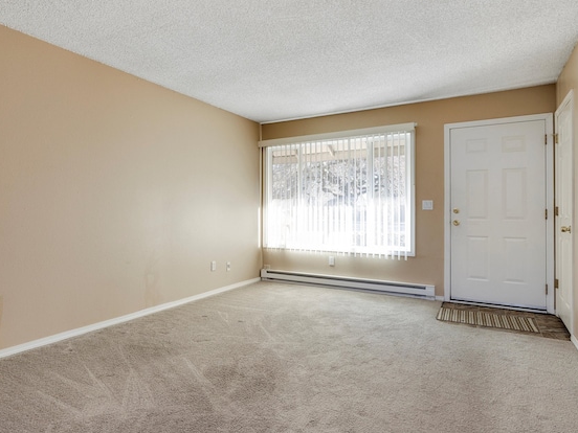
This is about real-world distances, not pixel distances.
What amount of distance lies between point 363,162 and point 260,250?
2073 mm

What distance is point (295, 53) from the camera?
3.25 metres

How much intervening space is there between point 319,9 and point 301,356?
8.11 ft

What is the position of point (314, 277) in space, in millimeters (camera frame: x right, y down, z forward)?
(358, 873, 5305)

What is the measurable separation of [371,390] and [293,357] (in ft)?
2.22

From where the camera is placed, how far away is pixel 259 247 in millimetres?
5778

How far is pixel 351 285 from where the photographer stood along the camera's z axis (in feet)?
16.6

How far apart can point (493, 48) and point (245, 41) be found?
2.10 metres

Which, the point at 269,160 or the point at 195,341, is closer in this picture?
the point at 195,341

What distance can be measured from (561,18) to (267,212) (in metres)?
4.01

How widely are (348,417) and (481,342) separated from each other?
68.6 inches

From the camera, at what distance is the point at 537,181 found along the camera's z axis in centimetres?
412

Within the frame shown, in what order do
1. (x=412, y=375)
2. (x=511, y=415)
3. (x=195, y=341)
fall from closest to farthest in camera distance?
1. (x=511, y=415)
2. (x=412, y=375)
3. (x=195, y=341)

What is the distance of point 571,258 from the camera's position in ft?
10.8

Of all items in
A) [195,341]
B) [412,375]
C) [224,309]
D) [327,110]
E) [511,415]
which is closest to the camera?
[511,415]

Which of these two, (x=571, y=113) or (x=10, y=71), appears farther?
(x=571, y=113)

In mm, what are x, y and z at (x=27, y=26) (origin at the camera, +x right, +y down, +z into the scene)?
(-1980, -1440, 2715)

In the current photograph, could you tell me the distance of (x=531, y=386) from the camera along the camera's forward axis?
2361 millimetres

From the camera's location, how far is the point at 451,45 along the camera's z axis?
124 inches

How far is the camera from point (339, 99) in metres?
4.62

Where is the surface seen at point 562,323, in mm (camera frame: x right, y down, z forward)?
(2606, 1024, 3664)

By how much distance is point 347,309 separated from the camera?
13.5 feet

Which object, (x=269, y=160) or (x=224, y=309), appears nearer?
(x=224, y=309)
